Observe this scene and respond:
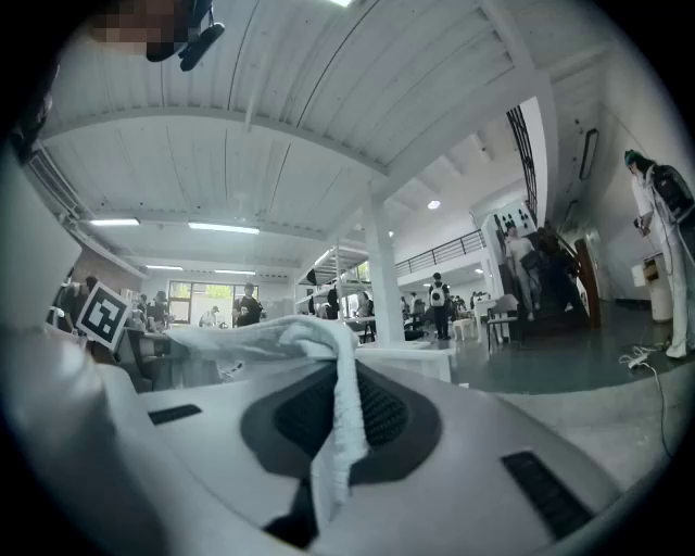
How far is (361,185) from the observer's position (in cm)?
220.3

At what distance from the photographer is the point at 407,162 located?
1.59 m

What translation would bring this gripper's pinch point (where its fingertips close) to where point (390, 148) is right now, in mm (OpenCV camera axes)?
(479, -1614, 1504)

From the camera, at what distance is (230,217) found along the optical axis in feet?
7.87

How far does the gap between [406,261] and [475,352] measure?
661.4 cm

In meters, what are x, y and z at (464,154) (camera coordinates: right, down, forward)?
(4.513, -4.955, 4.764)

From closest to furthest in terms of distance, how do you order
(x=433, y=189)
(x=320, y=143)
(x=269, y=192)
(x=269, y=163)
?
1. (x=320, y=143)
2. (x=269, y=163)
3. (x=269, y=192)
4. (x=433, y=189)

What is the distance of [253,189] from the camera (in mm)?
1967

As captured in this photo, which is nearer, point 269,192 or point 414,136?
point 414,136

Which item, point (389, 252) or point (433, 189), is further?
point (433, 189)

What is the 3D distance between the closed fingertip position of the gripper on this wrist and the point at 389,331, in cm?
172.4

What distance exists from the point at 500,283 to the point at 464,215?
5511 mm

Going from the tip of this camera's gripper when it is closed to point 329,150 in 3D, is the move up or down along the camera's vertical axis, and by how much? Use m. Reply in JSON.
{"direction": "up", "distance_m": 1.402}

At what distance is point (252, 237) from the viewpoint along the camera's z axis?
322.0 centimetres

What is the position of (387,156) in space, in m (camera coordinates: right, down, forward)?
(0.455, -1.529, 1.736)

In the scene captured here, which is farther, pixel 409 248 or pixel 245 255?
pixel 409 248

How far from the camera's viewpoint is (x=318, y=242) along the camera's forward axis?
3682 mm

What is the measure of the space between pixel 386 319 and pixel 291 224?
244.8 centimetres

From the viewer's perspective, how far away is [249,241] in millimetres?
3357

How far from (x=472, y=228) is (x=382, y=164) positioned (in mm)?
6326

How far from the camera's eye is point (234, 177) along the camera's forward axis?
1.69 metres

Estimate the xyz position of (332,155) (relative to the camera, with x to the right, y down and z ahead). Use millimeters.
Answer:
(-192, -1331, 1509)

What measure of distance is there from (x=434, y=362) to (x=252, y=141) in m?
2.41

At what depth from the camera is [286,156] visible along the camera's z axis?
1588 millimetres

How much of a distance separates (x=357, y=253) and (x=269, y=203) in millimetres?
1642

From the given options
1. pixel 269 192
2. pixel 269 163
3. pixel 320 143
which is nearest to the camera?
pixel 320 143

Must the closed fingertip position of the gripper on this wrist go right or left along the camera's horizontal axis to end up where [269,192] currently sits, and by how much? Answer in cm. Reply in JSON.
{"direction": "left", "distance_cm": 118.1}
